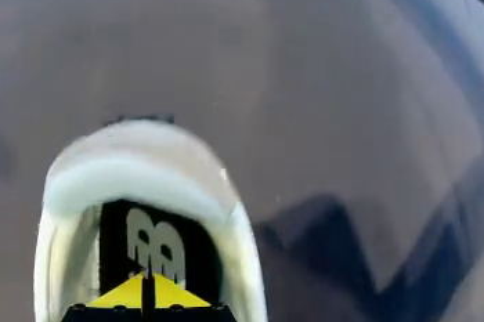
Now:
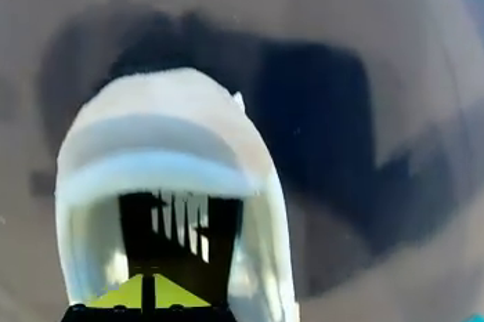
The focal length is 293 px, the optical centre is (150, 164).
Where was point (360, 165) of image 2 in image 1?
[345, 228]
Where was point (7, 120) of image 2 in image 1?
[5, 180]
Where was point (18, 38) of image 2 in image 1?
[25, 106]
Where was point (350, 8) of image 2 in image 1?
[324, 81]
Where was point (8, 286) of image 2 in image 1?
out of view
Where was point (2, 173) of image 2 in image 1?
out of view
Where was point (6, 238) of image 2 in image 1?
out of view
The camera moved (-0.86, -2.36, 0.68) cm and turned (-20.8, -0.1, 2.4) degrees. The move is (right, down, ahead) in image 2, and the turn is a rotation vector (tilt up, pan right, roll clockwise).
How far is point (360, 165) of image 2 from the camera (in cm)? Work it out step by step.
Match in image 1: (345, 228)
Lens distortion: too large to triangulate
Estimated depth ≈ 16.5 cm
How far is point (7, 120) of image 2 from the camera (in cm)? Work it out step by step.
Match in image 1: (5, 180)
Lens distortion: too large to triangulate
Estimated depth ≈ 17.5 cm
